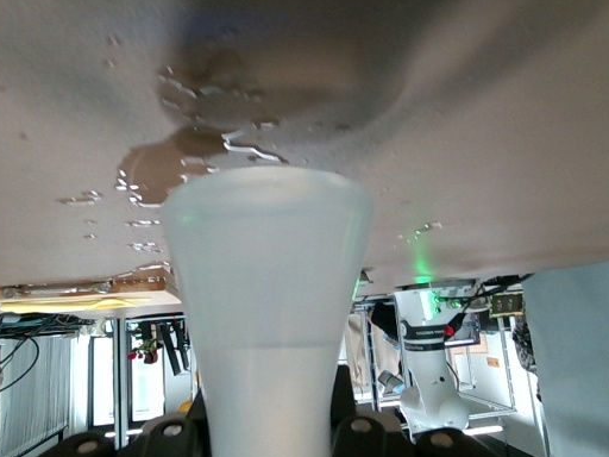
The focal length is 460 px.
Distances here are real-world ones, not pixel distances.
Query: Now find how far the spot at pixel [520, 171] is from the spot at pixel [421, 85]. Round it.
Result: Around 13 cm
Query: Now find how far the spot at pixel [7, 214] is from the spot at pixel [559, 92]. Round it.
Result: Around 25 cm
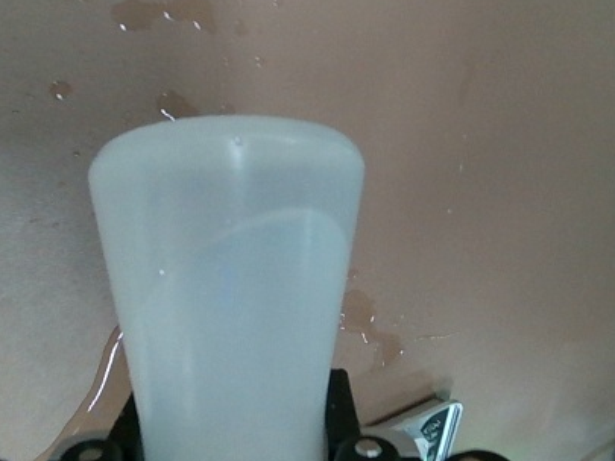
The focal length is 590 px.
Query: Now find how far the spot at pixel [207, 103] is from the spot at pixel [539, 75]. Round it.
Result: Around 25 cm
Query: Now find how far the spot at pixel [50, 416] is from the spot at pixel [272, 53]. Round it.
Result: Around 26 cm
